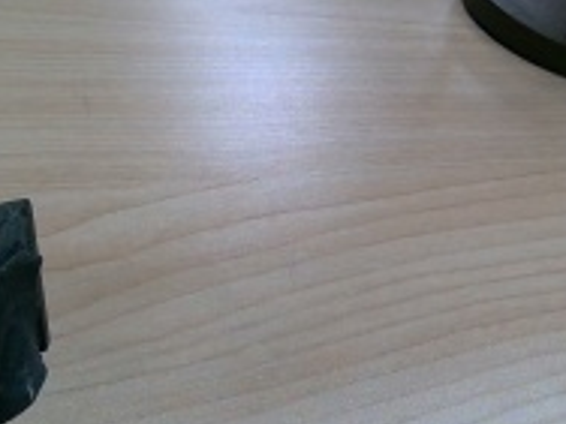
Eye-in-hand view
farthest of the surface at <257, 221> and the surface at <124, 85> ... the surface at <124, 85>
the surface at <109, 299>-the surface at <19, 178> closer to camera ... the surface at <109, 299>
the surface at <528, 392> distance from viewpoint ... 5.6 inches
